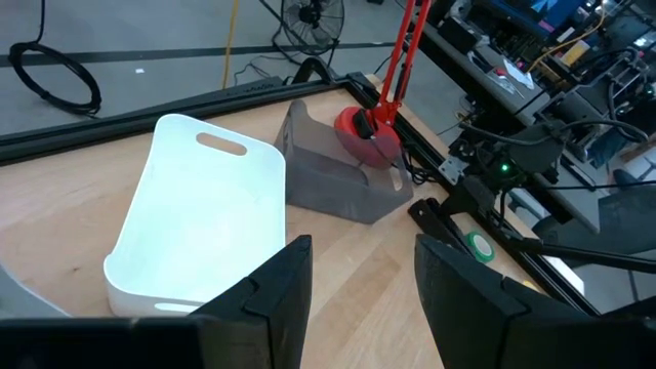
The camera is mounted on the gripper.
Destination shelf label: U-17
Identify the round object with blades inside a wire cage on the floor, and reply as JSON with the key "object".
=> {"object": "fan"}
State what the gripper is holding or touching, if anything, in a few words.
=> Nothing; it's empty
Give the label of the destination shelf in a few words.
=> U-17
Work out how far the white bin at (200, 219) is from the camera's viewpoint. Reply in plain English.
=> Its depth is about 31 cm.
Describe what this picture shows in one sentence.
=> A robot gripper's two black fingers reach over a light wooden table holding a white tray, a translucent grey bin and a red lamp-like stand, with cables, a fan and cluttered equipment in the background.
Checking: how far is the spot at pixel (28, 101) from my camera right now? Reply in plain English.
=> 126 cm.
